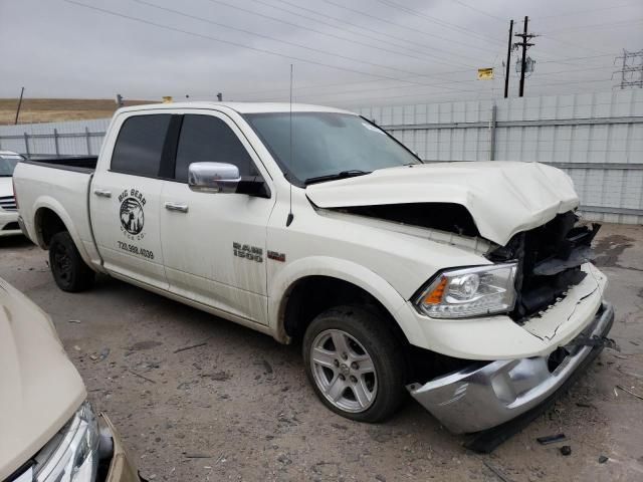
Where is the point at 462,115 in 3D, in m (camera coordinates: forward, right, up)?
(10.32, 2.82, 2.50)

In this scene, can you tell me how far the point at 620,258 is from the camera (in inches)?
268

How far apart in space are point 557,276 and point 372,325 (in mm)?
1195

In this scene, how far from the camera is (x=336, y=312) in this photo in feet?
9.95

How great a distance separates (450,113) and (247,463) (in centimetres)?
911

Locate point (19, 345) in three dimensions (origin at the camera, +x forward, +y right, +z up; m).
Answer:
(1.80, -1.05, -0.37)

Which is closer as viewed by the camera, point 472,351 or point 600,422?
point 472,351

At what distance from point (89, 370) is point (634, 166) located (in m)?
8.75

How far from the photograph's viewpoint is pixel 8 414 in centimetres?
148

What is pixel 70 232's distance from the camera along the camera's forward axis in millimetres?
5070

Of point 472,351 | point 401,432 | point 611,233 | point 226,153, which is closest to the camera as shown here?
point 472,351

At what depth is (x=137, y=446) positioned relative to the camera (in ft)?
9.56

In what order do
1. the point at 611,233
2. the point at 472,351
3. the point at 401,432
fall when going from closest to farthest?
the point at 472,351
the point at 401,432
the point at 611,233

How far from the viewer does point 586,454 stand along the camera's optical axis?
2781 millimetres

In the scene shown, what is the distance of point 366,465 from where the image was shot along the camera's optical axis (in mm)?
2727

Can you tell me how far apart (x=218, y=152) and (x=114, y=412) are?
189cm

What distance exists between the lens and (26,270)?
6777 millimetres

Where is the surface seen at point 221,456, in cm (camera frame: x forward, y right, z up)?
(282, -55, -118)

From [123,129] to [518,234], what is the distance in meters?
3.58

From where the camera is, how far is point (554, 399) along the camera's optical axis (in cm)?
280

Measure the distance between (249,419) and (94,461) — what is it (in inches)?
62.9

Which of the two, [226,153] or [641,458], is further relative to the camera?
[226,153]

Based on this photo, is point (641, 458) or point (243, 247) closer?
point (641, 458)
